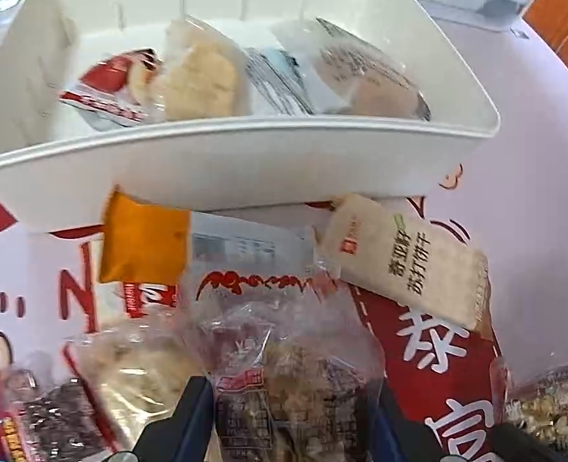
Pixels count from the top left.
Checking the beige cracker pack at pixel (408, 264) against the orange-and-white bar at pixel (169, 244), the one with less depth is the orange-and-white bar.
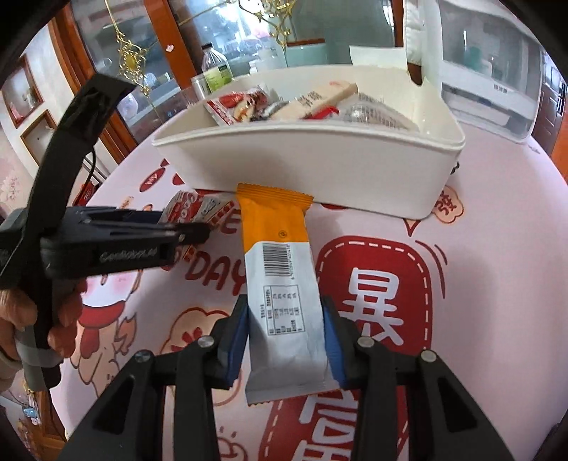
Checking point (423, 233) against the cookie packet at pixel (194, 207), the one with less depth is point (423, 233).
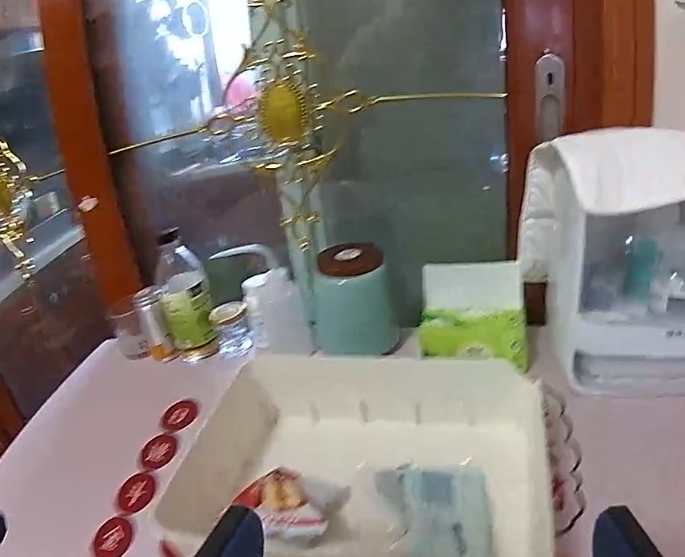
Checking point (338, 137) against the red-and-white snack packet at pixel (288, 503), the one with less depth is the red-and-white snack packet at pixel (288, 503).
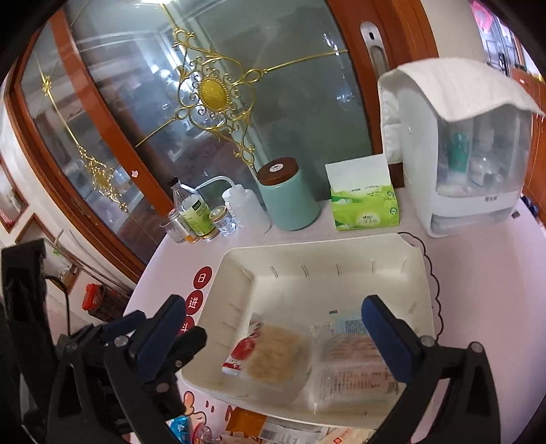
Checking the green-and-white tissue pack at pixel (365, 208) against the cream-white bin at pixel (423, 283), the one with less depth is the cream-white bin.
